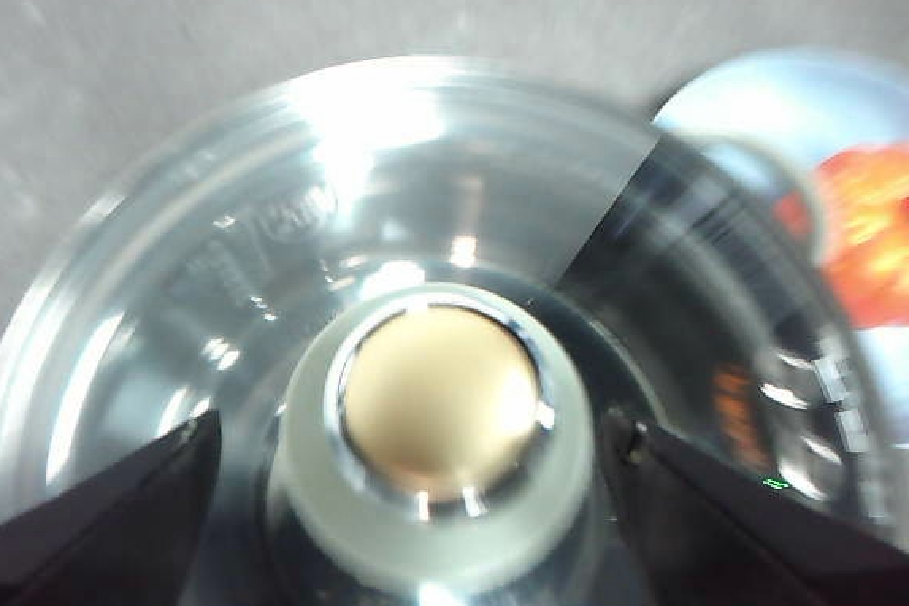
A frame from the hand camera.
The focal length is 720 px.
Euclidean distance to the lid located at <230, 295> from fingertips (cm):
13.5
